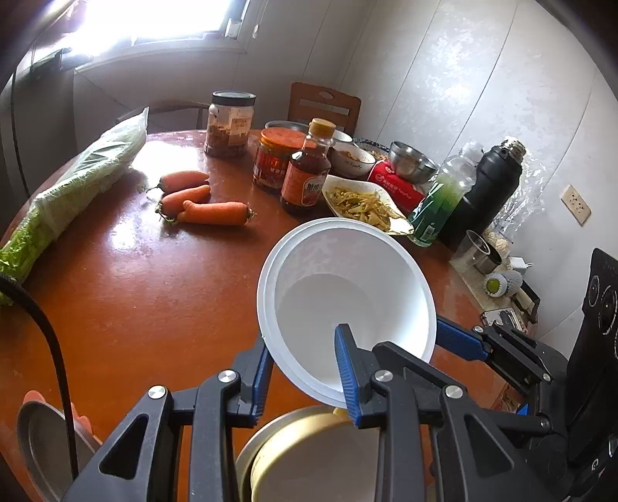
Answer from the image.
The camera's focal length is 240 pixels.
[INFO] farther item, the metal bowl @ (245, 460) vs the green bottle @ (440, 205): The green bottle.
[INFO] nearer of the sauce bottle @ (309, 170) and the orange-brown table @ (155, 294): The orange-brown table.
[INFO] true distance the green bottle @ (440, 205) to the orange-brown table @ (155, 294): 0.447 m.
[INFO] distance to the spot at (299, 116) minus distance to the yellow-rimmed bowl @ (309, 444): 0.896 m.
